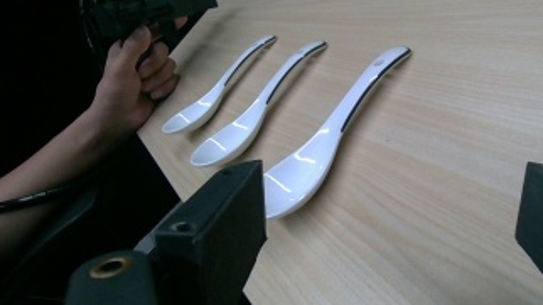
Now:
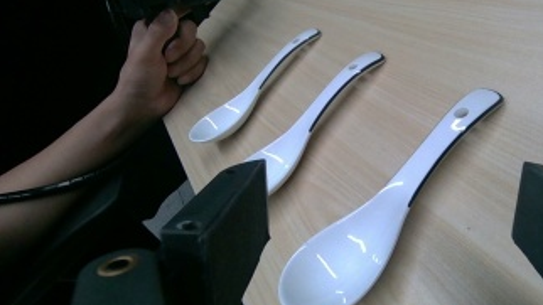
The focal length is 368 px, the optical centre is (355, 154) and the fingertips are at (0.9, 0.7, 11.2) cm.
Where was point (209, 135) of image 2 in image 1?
[181, 126]
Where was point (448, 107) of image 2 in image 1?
[371, 66]
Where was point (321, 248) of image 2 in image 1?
[275, 174]
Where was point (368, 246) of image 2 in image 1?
[315, 159]
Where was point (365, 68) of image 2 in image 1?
[308, 52]
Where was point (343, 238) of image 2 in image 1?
[292, 164]
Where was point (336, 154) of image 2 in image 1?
[289, 119]
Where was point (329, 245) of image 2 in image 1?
[282, 170]
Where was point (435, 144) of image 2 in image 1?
[358, 89]
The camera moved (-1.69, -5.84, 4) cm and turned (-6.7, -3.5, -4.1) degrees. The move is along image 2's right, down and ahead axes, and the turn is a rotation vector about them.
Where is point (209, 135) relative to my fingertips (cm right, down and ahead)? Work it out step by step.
In image 1: (181, 126)
Lens distortion: small
Corrected for the turn = (181, 126) rotated by (6.7, 3.5, 4.1) degrees = (209, 72)
Shift in y = 72 - 135 = -63 px
Pixels from centre = 72 - 154 = -82 px
Depth = (focal length * move down - pixels from centre * move ahead) / shift = (368 * (-5.84) - (-82) * 4) / (-63) = (-2149.12 - (-328)) / (-63) = -1821.12 / (-63) = 28.9 cm
Right of the camera = (x - centre x) * depth / focal length = (209 - 355) * 28.9 / 368 = -11.5 cm
Down from the camera = (y - centre y) * depth / focal length = (135 - 154) * 28.9 / 368 = -1.5 cm
From the fingertips = (right, down, depth) - fingertips = (-11.5, -1.5, 28.9) - (0.9, 0.7, 11.2) = (-12.4, -2.2, 17.7) cm
Would closing now pinch that exact spot? no
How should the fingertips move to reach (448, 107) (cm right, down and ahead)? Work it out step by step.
In image 1: (371, 66)
Lens distortion: small
Corrected for the turn = (371, 66) rotated by (6.7, 3.5, 4.1) degrees = (403, 21)
Shift in y = 21 - 107 = -86 px
Pixels from centre = 21 - 154 = -133 px
Depth = (focal length * move down - pixels from centre * move ahead) / shift = (368 * (-5.84) - (-133) * 4) / (-86) = (-2149.12 - (-532)) / (-86) = -1617.12 / (-86) = 18.8 cm
Right of the camera = (x - centre x) * depth / focal length = (448 - 355) * 18.8 / 368 = 4.8 cm
Down from the camera = (y - centre y) * depth / focal length = (107 - 154) * 18.8 / 368 = -2.4 cm
From the fingertips = (right, down, depth) - fingertips = (4.8, -2.4, 18.8) - (0.9, 0.7, 11.2) = (3.9, -3.1, 7.6) cm
Would closing now pinch that exact spot? no
